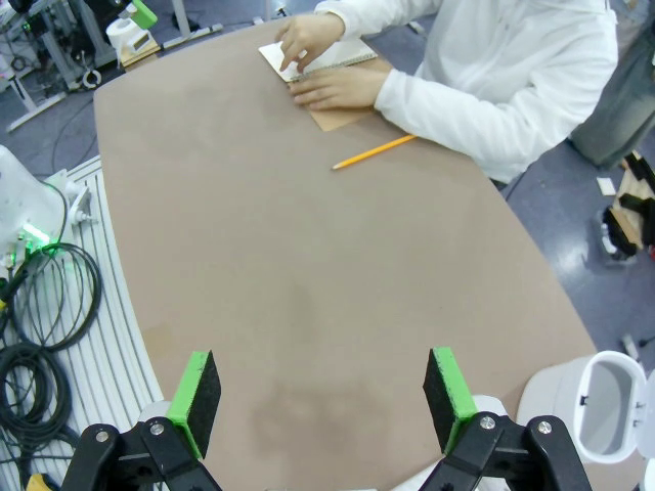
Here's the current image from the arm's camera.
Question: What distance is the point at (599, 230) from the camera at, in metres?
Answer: The depth is 1.631 m.

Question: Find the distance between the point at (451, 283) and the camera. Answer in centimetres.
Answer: Depth: 50.9 cm.

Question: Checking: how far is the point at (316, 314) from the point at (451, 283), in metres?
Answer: My estimate is 0.196 m.

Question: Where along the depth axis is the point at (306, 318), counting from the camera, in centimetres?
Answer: About 48.2 cm from the camera.

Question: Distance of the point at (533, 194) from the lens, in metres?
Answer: Close to 1.689 m.

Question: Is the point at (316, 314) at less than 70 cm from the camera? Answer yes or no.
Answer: Yes.

